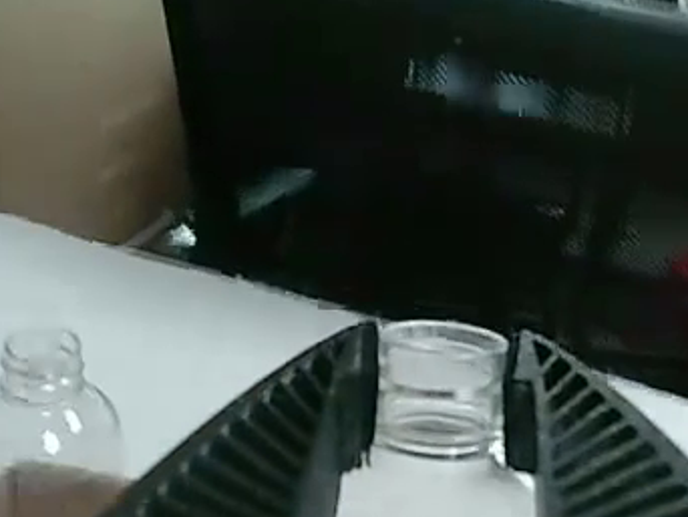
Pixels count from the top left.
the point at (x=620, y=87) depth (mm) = 598
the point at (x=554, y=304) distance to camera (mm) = 696
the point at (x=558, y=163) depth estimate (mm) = 646
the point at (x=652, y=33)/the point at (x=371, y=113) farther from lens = point at (x=371, y=113)
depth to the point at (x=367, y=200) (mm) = 719
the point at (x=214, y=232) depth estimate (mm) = 785
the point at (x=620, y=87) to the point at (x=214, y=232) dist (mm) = 362
